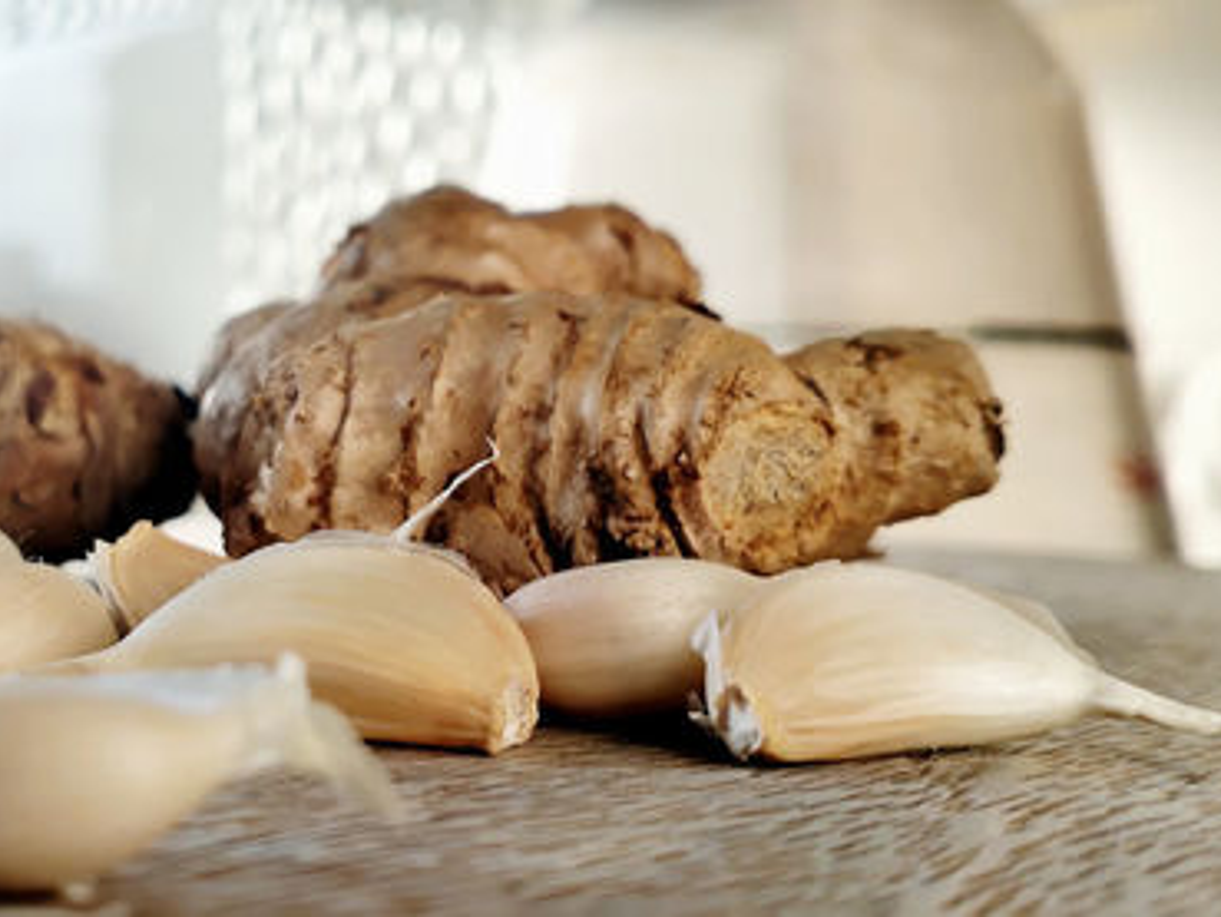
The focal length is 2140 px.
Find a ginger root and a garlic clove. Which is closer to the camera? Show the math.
Ginger root: pixel (577, 425), depth ≈ 21.8 cm
Garlic clove: pixel (57, 769), depth ≈ 12.5 cm
Compare the depths: 12.5 < 21.8
Answer: garlic clove
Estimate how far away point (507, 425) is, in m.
0.221
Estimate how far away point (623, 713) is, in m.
0.184
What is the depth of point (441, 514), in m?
0.224
